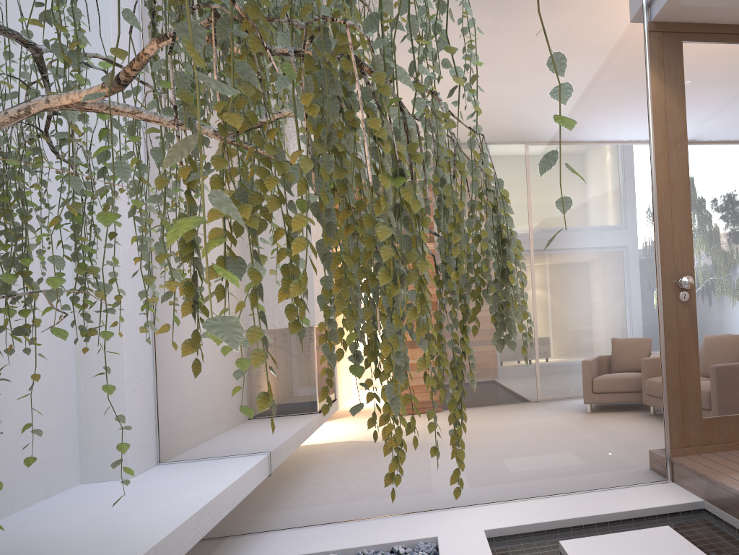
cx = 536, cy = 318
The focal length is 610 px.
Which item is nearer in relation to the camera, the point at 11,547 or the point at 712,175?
the point at 11,547

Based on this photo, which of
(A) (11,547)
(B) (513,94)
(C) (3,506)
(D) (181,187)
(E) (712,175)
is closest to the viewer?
(A) (11,547)

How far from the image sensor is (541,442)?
3265mm

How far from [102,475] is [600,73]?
307cm

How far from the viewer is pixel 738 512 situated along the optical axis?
2700mm

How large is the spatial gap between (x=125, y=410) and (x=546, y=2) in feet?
9.39

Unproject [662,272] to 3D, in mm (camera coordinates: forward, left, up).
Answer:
(3413, -680, 257)

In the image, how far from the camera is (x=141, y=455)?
2726 mm

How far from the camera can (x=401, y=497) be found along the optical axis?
123 inches

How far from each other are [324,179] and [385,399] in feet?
1.46

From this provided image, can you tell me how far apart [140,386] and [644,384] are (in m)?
2.48

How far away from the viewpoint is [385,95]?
0.73 metres

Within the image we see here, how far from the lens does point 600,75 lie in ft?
11.1

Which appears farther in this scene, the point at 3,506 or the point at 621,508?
the point at 621,508

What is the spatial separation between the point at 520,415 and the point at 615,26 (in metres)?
2.22

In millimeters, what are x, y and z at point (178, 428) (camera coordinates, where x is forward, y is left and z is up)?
(2915, 1728, -529)

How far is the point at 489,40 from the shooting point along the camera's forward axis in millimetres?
3259

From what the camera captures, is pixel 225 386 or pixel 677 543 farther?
pixel 225 386

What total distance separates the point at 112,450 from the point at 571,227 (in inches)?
92.9

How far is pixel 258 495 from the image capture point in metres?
2.98

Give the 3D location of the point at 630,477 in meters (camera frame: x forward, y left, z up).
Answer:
(3.36, -0.52, -0.88)

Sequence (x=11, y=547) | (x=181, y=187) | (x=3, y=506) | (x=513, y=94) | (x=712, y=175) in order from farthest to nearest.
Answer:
(x=712, y=175) > (x=513, y=94) > (x=181, y=187) > (x=3, y=506) > (x=11, y=547)

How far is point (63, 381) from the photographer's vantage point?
8.17 ft
